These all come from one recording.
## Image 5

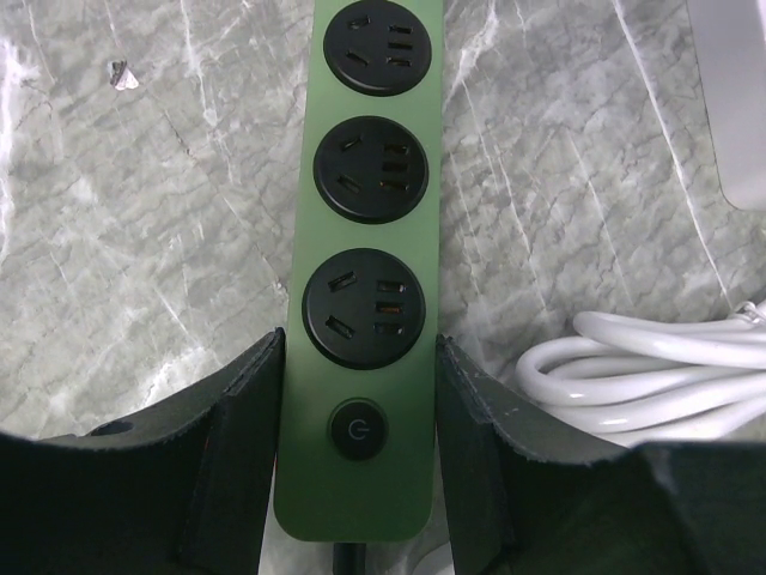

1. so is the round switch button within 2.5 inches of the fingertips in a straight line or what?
Yes.
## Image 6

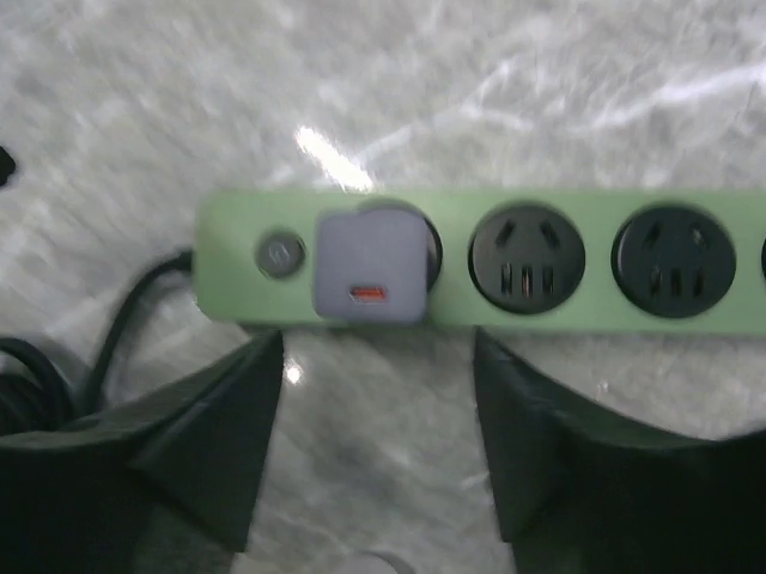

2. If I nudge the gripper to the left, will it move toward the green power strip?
Yes.
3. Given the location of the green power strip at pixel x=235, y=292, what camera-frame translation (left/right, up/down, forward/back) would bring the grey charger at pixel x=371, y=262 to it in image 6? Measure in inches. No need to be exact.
Left by 2 inches, then down by 0 inches, then forward by 2 inches.
